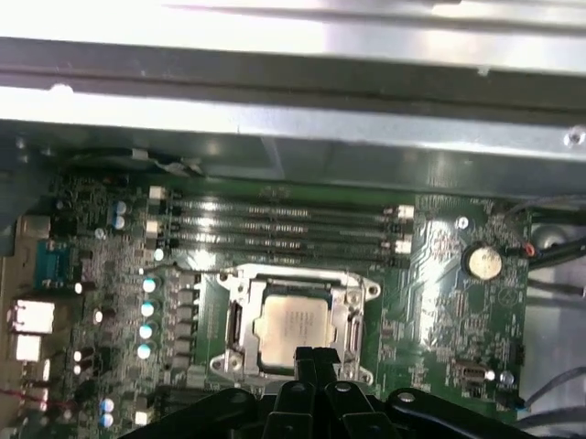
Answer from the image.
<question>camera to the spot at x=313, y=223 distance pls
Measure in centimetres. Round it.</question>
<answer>23 centimetres</answer>
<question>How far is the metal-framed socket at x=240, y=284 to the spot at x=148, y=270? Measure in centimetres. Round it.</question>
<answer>6 centimetres</answer>
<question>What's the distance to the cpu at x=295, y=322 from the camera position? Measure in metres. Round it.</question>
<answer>0.22 metres</answer>
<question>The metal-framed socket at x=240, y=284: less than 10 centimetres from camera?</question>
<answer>no</answer>
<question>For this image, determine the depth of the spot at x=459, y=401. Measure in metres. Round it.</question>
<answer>0.23 metres</answer>
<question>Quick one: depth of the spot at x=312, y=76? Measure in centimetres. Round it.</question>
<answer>8 centimetres</answer>
